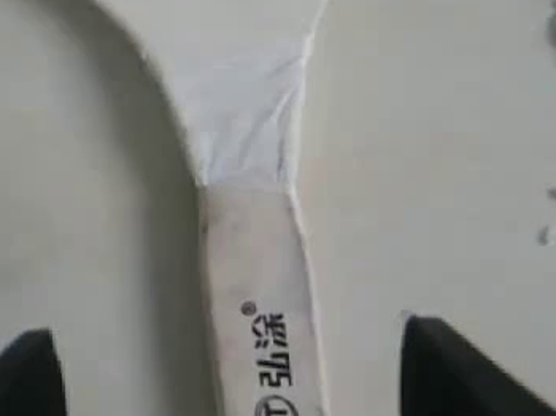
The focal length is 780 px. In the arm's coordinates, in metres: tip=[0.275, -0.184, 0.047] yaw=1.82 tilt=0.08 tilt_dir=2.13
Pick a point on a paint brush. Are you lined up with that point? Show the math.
Paint brush: pixel (251, 145)
Going straight down, the gripper lands at: (213, 240)
Gap right in the picture ≈ 0.008 m
Gap up in the picture ≈ 0.020 m
Picture right, in the arm's axes = (cos(yaw), sin(yaw)) = (cos(1.82), sin(1.82)) = (-0.247, 0.969)
Picture up, in the arm's axes = (-sin(yaw), cos(yaw)) = (-0.969, -0.247)
Move = gap right × picture right + gap up × picture up = 0.008 × (-0.247, 0.969) + 0.020 × (-0.969, -0.247) = (-0.021, 0.003) m
New position = tip + move = (0.275, -0.184) + (-0.021, 0.003) = (0.254, -0.181) m
Length of the move = √((-0.021)² + 0.003²) = 0.021 m
Lined up (within 0.02 m)? 0.021 ≥ 0.02, so no
